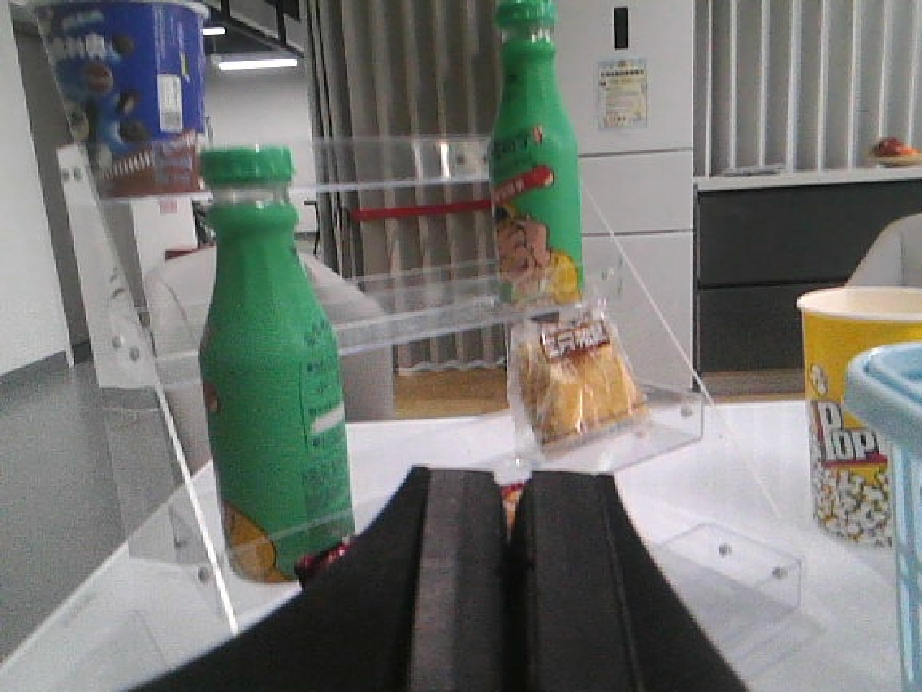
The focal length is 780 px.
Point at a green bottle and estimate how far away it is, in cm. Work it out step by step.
Location: (267, 350)
Endpoints: (244, 149), (294, 575)
Apparent span = √((294 − 244)² + (575 − 149)²) = 429 px
Real span ≈ 20.2 cm
Depth = focal length × real span ÷ apparent span = 780 × 20.2 ÷ 429 = 36.7 cm
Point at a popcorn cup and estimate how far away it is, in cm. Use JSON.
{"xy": [847, 320], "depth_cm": 56.0}
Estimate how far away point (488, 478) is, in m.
0.11
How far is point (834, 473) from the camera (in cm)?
59.9
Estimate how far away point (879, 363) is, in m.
0.38
